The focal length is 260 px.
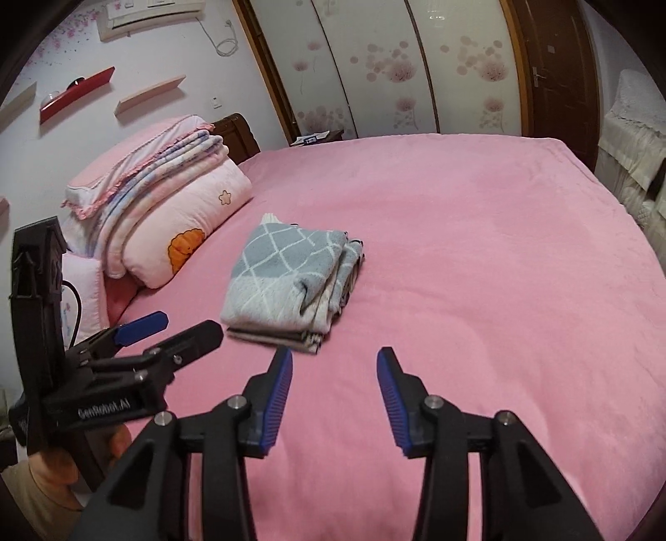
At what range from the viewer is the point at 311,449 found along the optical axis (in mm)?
295

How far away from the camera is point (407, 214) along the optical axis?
2.047 ft

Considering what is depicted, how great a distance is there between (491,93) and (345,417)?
211.9 centimetres

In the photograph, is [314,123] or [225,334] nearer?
[225,334]

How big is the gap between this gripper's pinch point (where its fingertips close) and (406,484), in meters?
0.24

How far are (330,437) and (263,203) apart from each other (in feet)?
2.99

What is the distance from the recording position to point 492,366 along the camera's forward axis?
0.29 metres

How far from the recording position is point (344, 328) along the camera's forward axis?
43.4 cm

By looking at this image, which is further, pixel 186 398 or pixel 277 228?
pixel 277 228

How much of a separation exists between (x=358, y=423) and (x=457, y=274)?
0.32m

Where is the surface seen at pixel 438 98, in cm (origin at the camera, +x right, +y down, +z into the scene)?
(78.0, -141.3, 141.5)

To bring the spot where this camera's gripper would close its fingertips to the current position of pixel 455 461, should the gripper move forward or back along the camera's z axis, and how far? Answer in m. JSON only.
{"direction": "back", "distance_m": 0.077}

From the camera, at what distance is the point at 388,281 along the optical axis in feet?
1.58

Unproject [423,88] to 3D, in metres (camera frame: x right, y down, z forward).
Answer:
(0.673, -1.486, 1.399)

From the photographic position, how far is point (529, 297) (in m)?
0.35

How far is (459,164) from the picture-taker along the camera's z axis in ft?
2.57

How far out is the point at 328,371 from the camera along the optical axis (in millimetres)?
381

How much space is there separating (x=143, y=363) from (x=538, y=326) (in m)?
0.47

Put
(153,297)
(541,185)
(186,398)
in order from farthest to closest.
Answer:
1. (153,297)
2. (541,185)
3. (186,398)

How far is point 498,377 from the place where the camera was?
0.913ft

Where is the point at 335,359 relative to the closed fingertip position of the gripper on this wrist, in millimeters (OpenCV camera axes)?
(1, 79, 265)

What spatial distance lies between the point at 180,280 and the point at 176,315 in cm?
17.7

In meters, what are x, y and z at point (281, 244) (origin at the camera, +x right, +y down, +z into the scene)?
(-0.109, -0.087, 0.511)

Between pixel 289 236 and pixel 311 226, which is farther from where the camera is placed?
pixel 311 226

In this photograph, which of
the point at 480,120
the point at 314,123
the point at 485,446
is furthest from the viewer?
the point at 314,123

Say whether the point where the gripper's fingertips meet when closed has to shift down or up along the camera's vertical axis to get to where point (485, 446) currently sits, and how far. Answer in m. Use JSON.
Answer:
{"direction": "down", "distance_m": 0.018}

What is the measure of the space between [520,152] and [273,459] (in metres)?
1.28
